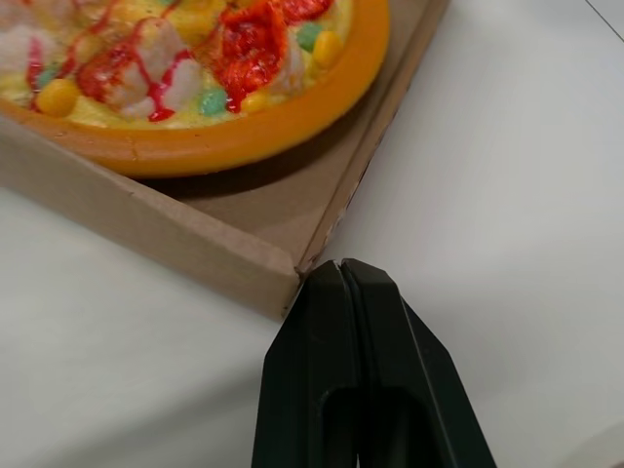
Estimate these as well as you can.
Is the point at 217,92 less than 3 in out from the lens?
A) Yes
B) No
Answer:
B) No
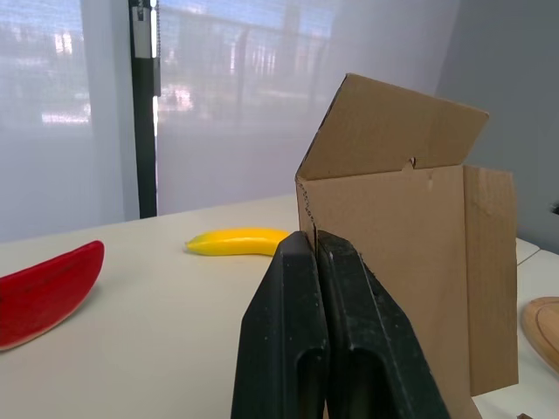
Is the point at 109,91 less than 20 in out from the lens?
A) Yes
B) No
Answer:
B) No
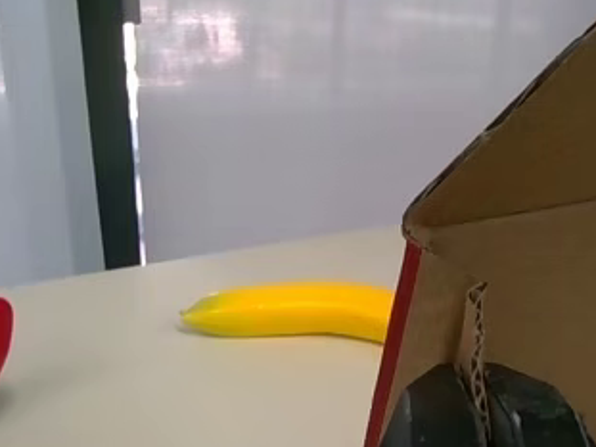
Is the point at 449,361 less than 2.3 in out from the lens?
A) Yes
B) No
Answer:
B) No
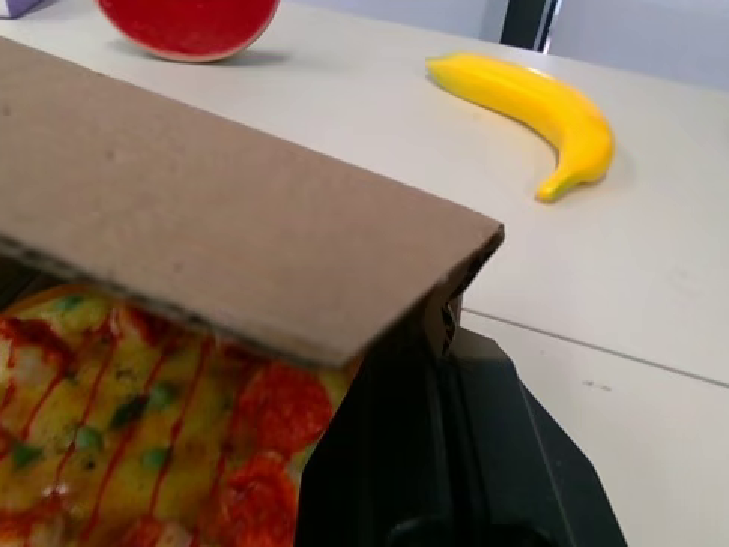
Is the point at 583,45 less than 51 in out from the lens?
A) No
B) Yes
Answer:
B) Yes
